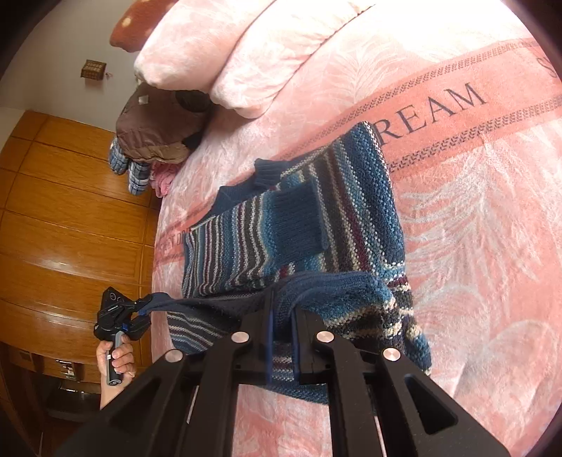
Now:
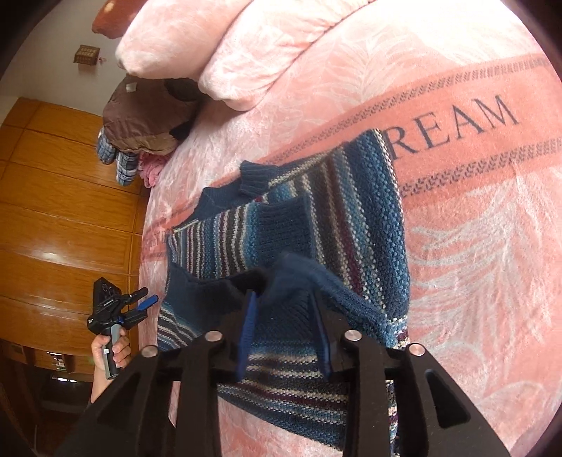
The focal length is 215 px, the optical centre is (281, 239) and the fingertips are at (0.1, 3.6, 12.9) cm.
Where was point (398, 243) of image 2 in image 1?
[388, 202]
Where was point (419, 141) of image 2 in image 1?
[402, 128]
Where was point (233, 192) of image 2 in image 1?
[248, 187]
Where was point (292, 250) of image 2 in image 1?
[304, 224]
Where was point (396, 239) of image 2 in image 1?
[386, 200]
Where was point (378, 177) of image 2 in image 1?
[368, 156]
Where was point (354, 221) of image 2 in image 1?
[352, 192]
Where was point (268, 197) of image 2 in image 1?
[280, 186]
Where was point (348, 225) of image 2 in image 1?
[348, 195]
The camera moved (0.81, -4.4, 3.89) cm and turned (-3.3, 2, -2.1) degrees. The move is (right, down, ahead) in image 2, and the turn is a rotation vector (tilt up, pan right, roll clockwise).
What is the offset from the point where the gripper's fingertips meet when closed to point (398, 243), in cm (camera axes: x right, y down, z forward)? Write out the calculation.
Match in image 1: (388, 202)
Lens distortion: too large to triangulate
Depth by eye ~ 14.3 cm
Right of the camera ~ 8.7 cm
Down from the camera ~ 0.3 cm
From the fingertips = (right, down, depth) - fingertips = (8.7, 0.3, 14.3) - (0.1, 3.6, 12.9) = (8.6, -3.3, 1.4) cm
Between the fingers? no
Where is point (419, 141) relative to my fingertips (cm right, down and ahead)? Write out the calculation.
Match in image 1: (402, 128)
Lens distortion: too large to triangulate
Depth by eye ~ 16.1 cm
Right of the camera ~ 13.4 cm
Down from the camera ~ -9.4 cm
From the fingertips = (right, down, depth) - fingertips = (13.4, -9.4, 16.1) - (0.1, 3.6, 12.9) = (13.3, -13.0, 3.2) cm
Between the fingers? no
